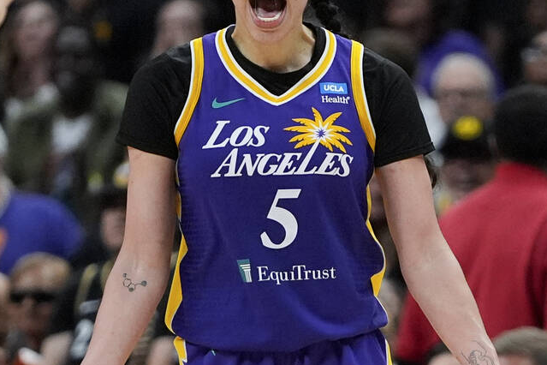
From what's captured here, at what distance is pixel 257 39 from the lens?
26.4ft

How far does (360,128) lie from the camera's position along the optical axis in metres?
7.93

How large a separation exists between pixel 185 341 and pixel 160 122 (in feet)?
1.95

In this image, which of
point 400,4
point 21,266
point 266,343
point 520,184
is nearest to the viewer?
point 266,343

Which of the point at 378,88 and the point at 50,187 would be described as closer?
the point at 378,88

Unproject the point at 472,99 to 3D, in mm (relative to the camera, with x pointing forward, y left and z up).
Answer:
(17385, -1115, 462)

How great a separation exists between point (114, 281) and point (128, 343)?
0.17 metres

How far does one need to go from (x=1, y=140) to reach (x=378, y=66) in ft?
38.0

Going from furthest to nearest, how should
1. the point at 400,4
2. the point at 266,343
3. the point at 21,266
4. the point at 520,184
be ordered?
1. the point at 400,4
2. the point at 21,266
3. the point at 520,184
4. the point at 266,343

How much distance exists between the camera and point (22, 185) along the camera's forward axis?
2118cm

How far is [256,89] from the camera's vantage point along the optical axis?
312 inches

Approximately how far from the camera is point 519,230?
12616mm

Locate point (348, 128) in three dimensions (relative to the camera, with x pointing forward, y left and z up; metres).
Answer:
(7.88, -0.19, 0.14)

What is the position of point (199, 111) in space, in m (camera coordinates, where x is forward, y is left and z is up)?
(7.89, 0.19, 0.18)

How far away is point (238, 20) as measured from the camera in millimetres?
8251

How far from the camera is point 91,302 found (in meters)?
14.8

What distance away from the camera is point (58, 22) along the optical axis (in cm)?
2265

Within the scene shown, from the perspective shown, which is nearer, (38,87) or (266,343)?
(266,343)

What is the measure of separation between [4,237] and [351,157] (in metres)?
10.8

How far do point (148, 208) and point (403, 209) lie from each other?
2.15 feet

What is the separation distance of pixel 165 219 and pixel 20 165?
43.9 feet

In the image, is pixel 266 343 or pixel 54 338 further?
pixel 54 338

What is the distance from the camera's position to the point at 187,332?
7955 mm
